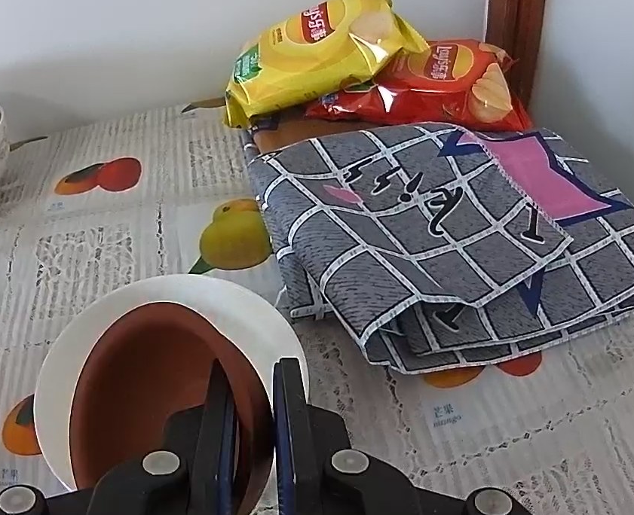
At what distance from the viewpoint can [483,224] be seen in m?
0.299

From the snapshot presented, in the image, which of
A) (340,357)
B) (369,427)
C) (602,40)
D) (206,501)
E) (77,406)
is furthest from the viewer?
(602,40)

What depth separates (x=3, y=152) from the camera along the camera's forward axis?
34.8 cm

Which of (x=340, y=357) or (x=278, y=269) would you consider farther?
(x=278, y=269)

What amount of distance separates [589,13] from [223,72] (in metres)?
0.429

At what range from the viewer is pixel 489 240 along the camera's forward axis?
0.289m

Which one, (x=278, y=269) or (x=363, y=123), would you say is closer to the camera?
(x=278, y=269)

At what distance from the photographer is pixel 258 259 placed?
31.7 cm

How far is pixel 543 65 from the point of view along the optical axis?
51.0cm

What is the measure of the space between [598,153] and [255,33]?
0.417m

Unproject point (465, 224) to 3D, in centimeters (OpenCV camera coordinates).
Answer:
(9.9, -2.1, 29.9)

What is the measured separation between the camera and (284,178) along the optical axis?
29.3cm

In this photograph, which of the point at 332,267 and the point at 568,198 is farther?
the point at 568,198

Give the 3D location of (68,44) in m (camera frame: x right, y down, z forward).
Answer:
(-0.260, -0.231, 0.408)

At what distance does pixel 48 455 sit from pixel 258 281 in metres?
0.177

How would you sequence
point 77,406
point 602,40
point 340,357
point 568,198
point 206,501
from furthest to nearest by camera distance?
1. point 602,40
2. point 568,198
3. point 340,357
4. point 77,406
5. point 206,501

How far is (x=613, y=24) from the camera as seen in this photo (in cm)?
37.8

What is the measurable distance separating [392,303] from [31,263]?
0.886ft

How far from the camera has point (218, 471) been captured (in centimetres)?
7.5

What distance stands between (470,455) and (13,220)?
0.391 meters

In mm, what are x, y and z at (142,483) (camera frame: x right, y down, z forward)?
(-27, 37, 66)

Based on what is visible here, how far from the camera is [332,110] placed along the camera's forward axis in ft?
1.355

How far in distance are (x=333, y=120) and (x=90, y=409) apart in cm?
35.6
